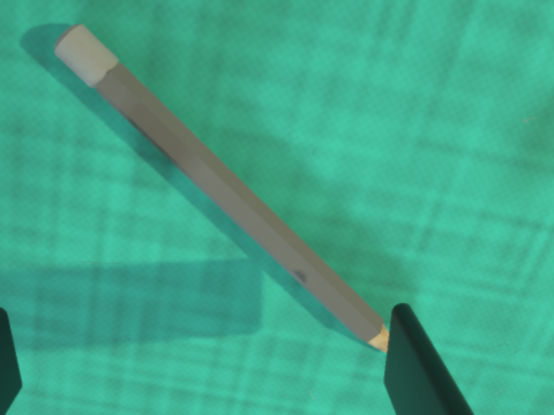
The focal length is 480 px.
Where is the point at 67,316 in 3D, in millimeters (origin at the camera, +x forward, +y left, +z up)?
(130, 58, -30)

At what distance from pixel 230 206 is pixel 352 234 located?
34 mm

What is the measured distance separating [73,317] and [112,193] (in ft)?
0.130

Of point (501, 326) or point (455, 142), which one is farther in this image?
point (501, 326)

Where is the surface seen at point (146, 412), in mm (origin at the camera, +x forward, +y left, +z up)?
(144, 40, -62)

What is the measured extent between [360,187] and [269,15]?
46 mm

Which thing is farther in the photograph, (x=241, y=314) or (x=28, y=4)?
(x=241, y=314)

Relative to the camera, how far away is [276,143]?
115 mm

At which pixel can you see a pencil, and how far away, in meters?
(216, 180), 0.109 meters

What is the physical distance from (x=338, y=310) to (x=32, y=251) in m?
0.081

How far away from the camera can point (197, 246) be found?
0.124 metres

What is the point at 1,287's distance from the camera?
0.126 m

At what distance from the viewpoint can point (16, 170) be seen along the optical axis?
0.114 m

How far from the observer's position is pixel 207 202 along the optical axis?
0.120 metres

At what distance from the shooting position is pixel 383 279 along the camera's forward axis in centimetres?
13.0

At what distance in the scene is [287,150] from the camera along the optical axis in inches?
4.56

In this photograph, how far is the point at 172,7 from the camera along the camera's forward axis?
0.337ft
